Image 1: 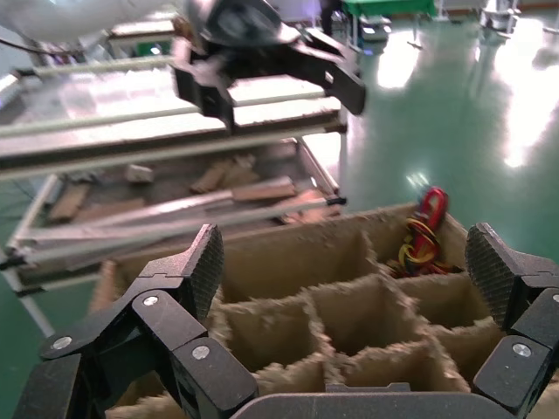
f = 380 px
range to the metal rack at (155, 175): 5.6 ft
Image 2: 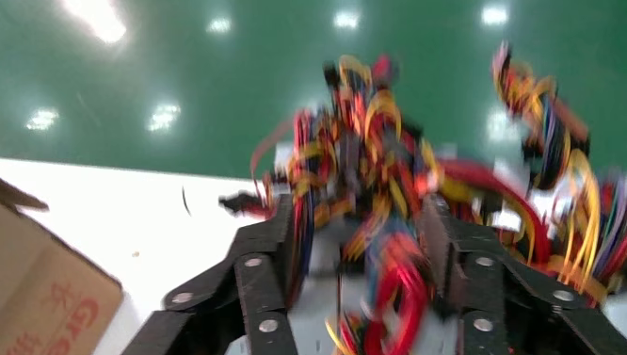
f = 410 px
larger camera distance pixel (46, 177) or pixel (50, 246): pixel (46, 177)
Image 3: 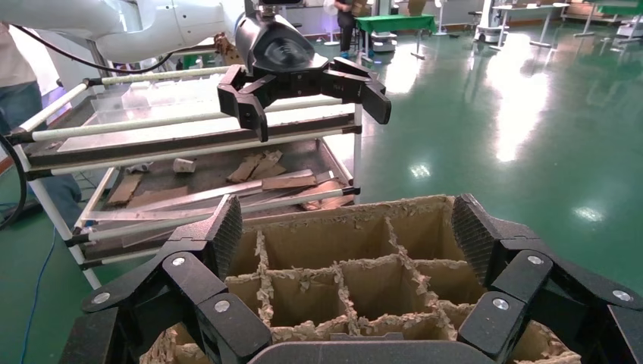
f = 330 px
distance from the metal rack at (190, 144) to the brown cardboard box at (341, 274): 2.7 ft
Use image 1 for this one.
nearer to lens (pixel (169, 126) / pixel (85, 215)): pixel (169, 126)
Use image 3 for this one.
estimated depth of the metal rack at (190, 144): 3.5 ft
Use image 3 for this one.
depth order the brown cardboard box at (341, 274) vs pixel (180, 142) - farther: pixel (180, 142)
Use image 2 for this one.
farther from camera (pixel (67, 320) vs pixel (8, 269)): pixel (67, 320)
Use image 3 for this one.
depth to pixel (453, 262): 1.4 ft
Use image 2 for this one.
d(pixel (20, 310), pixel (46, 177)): 1.2 ft
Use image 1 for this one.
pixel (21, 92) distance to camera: 4.5 ft
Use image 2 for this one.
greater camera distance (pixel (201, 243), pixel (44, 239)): pixel (201, 243)
